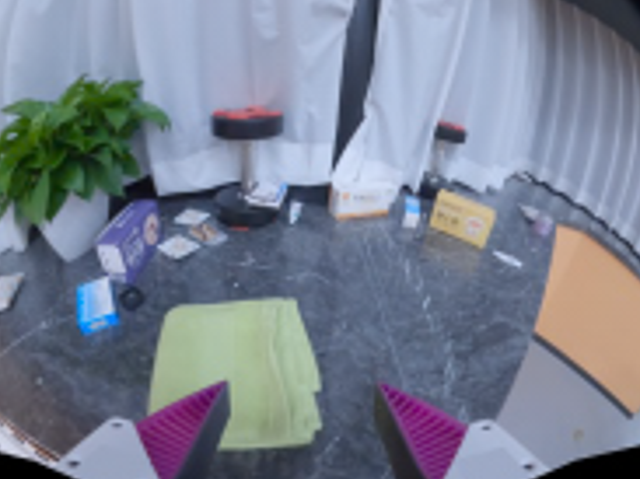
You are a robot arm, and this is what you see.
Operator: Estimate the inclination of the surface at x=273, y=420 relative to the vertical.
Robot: Around 84°
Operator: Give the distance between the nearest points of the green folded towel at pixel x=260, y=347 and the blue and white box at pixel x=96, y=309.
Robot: Around 10.9 cm
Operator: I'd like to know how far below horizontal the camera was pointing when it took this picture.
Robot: Around 32°
